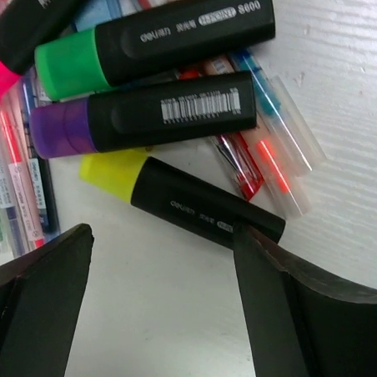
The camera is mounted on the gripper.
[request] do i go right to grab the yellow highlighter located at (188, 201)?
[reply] Yes.
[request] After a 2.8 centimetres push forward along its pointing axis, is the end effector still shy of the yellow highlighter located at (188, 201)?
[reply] No.
